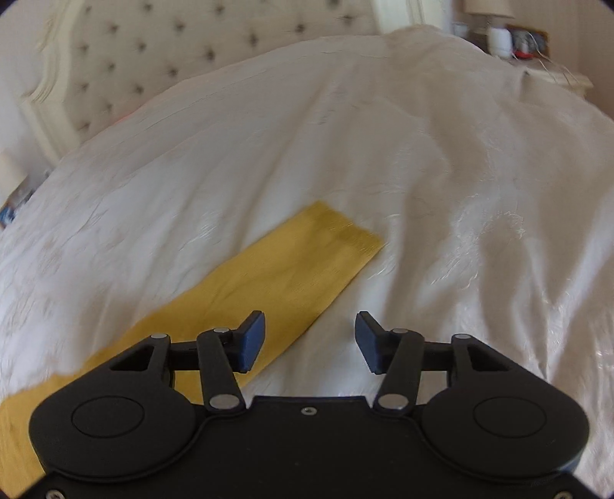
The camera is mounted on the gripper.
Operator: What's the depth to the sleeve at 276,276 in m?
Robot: Approximately 0.204 m.
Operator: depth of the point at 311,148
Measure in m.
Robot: Looks like 0.293 m.
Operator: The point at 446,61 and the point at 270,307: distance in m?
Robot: Somewhere around 0.460 m.
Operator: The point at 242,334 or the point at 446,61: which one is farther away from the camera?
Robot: The more distant is the point at 446,61.
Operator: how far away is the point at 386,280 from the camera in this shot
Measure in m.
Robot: The camera is 0.175 m from the point at 386,280.
